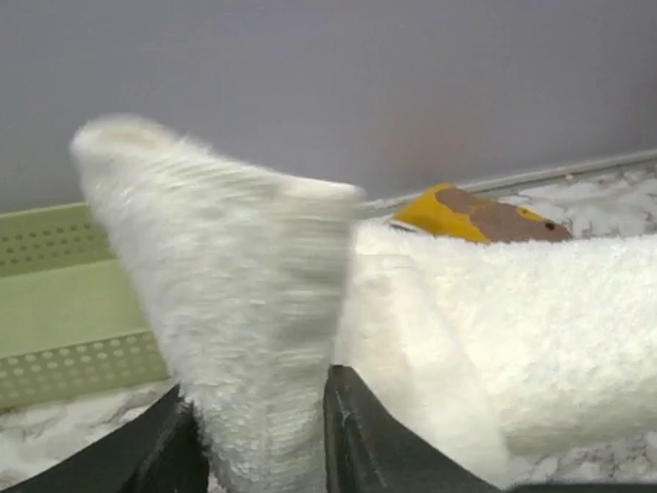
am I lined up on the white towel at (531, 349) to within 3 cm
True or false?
false
